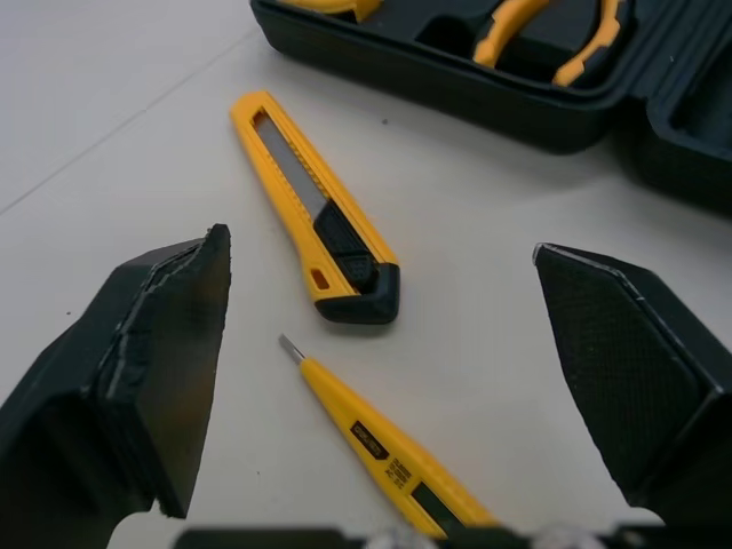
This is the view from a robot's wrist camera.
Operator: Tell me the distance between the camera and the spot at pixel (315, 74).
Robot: ~10.5 in
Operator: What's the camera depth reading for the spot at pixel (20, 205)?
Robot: ~11.2 in
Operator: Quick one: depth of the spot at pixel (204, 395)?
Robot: ~3.0 in
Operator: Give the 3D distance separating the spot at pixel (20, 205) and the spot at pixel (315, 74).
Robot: ~8.1 in
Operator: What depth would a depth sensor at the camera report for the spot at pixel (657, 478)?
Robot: ~2.5 in
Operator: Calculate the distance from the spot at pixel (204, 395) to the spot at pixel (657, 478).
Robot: ~2.8 in
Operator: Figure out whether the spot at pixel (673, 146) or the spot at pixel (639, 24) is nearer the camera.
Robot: The spot at pixel (673, 146)
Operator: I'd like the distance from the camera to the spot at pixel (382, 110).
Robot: ~9.4 in
